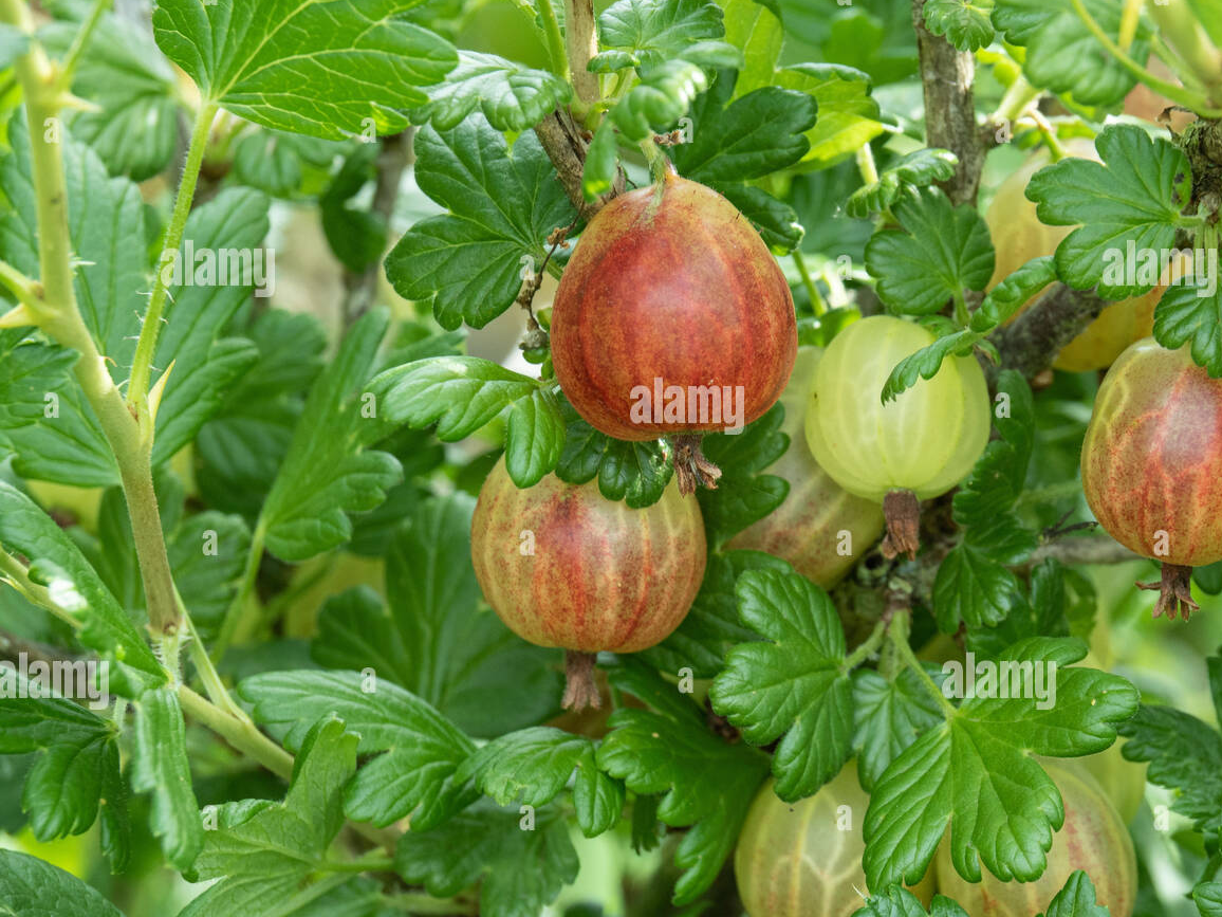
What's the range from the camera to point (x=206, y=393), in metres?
About 0.199 metres.
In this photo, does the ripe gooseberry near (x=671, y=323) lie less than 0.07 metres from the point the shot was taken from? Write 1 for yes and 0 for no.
0
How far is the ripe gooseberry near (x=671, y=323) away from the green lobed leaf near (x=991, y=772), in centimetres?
Somewhere around 4.9 centimetres.
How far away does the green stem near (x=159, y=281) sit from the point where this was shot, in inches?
Looks like 6.2 inches.
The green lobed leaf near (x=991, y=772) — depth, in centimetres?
That's 16.6 centimetres.
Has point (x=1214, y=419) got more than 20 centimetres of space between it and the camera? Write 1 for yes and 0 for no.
0
